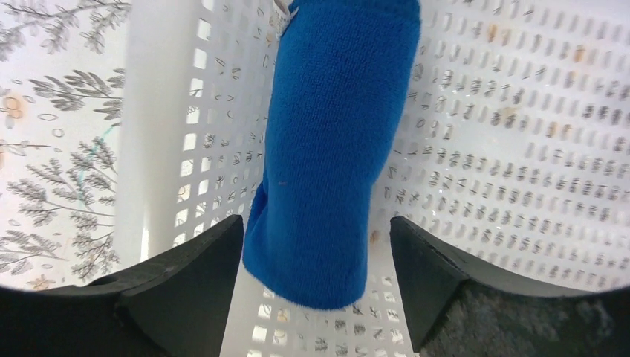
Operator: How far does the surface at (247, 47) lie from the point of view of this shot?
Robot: ~20.0 centimetres
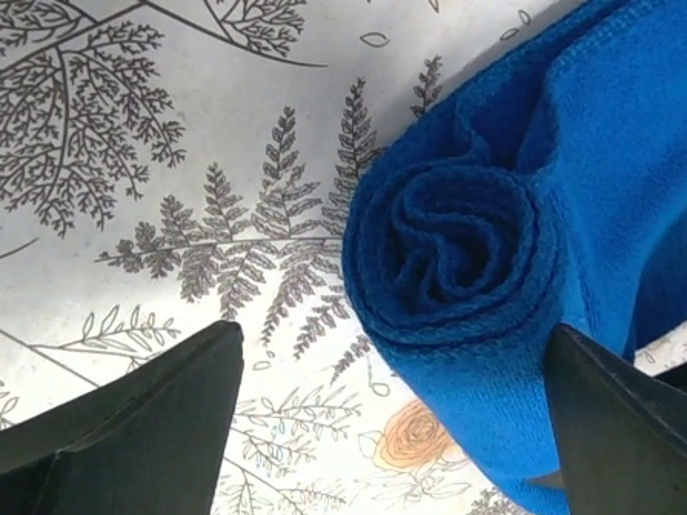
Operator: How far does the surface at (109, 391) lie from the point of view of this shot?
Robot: ~10.4 centimetres
